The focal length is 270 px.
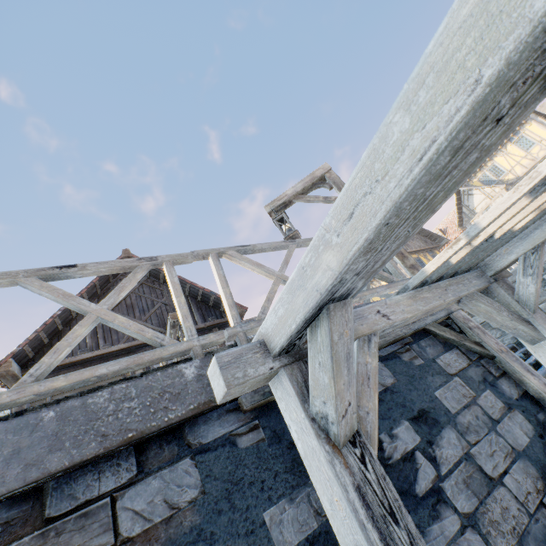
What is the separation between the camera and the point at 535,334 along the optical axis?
2.64 metres

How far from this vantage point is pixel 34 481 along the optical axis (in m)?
1.46

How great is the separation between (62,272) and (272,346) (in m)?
1.95

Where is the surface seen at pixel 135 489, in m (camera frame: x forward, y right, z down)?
(1.67, -0.84, 1.32)

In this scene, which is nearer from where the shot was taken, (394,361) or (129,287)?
(129,287)

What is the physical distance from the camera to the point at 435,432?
2438 mm

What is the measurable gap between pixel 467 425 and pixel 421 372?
561 mm

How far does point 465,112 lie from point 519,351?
8.51 meters

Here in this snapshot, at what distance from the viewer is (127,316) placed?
8.09 metres

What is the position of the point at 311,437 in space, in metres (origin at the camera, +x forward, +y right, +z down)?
(1.36, 0.19, 0.82)

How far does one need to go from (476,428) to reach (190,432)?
8.51ft

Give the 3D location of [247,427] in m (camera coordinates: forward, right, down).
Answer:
(2.09, -0.19, 1.18)

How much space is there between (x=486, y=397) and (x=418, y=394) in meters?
0.84

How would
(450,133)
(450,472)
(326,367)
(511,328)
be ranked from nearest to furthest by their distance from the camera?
(450,133)
(326,367)
(450,472)
(511,328)

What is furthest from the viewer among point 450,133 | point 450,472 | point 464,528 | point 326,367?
point 450,472

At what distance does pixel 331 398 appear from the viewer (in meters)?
1.29

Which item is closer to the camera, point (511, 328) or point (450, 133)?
point (450, 133)

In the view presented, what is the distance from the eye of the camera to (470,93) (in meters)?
0.58

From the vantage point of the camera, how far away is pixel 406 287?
7.63 feet

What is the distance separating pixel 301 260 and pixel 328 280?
6.7 inches

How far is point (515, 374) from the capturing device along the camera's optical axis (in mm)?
3154

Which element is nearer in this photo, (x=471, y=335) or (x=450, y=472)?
(x=450, y=472)

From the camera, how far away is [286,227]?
16.6 ft
